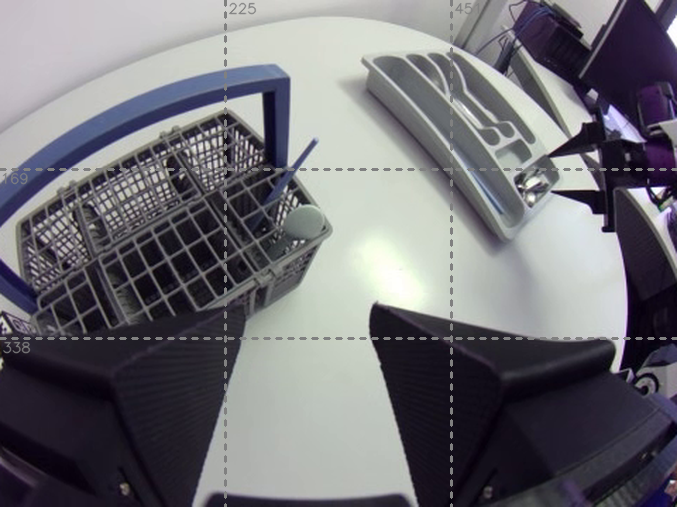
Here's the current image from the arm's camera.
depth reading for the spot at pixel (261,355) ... 290 millimetres
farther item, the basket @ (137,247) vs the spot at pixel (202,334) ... the basket @ (137,247)
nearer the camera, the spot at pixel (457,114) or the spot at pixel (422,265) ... the spot at pixel (422,265)
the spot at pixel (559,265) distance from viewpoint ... 451 millimetres
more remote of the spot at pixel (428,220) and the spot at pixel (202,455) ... the spot at pixel (428,220)
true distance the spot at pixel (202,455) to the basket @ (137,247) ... 157 millimetres
